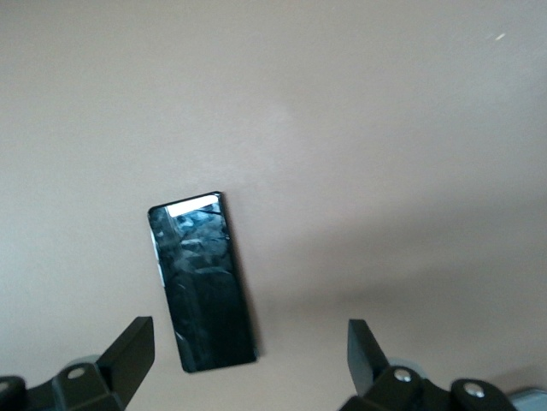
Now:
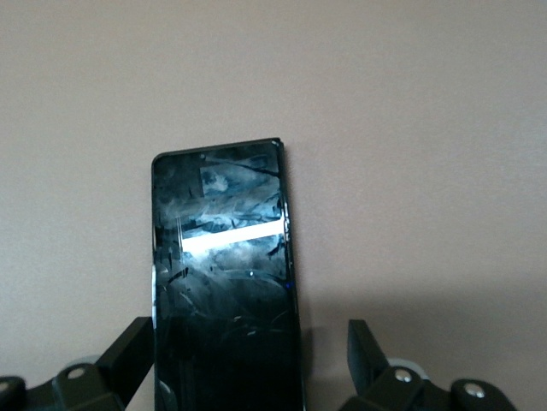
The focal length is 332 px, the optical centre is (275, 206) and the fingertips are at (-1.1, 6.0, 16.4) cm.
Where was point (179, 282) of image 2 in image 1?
[176, 278]
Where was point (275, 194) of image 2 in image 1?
[220, 225]
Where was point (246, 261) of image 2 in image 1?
[210, 263]
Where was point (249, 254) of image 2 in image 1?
[211, 259]
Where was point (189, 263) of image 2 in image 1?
[180, 267]
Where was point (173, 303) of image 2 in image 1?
[174, 289]
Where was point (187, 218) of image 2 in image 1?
[174, 243]
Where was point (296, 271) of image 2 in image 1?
[238, 263]
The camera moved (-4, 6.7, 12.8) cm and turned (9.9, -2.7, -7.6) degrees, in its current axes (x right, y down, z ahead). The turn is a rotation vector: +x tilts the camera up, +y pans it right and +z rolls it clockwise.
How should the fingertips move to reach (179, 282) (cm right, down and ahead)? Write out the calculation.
In image 1: (176, 278)
Lens distortion: small
With the camera's turn undone = (176, 278) rotated by (-9.9, 2.7, 7.6) degrees = (175, 326)
Disparity in y = 326 - 282 = 44 px
Pixels from centre = 326 - 206 = 120 px
Depth = (focal length · move down - pixels from centre · move ahead) / disparity = (332 · 6.7 - 120 · 12.8) / 44 = (2224.4 - 1536) / 44 = 688.4 / 44 = 15.6 cm
Right of the camera = (x - centre x) · depth / focal length = (179 - 275) · 15.6 / 332 = -4.5 cm
Down from the camera = (y - centre y) · depth / focal length = (282 - 206) · 15.6 / 332 = 3.6 cm
From the fingertips = (right, down, depth) - fingertips = (-4.5, 3.6, 15.6) - (-1.1, 6.0, 16.4) = (-3.4, -2.4, -0.8) cm
Would the fingertips close on that exact spot? no
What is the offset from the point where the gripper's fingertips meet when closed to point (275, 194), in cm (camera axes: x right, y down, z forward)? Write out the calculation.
In image 1: (220, 225)
Lens distortion: small
With the camera's turn undone = (220, 225) rotated by (-9.9, 2.7, 7.6) degrees = (229, 277)
Disparity in y = 277 - 194 = 83 px
Pixels from centre = 277 - 206 = 71 px
Depth = (focal length · move down - pixels from centre · move ahead) / disparity = (332 · 6.7 - 71 · 12.8) / 83 = (2224.4 - 908.8) / 83 = 1315.6 / 83 = 15.9 cm
Right of the camera = (x - centre x) · depth / focal length = (275 - 275) · 15.9 / 332 = 0.0 cm
Down from the camera = (y - centre y) · depth / focal length = (194 - 206) · 15.9 / 332 = -0.6 cm
From the fingertips = (right, down, depth) - fingertips = (0.0, -0.6, 15.9) - (-1.1, 6.0, 16.4) = (1.1, -6.6, -0.5) cm
Would the fingertips close on that exact spot? no
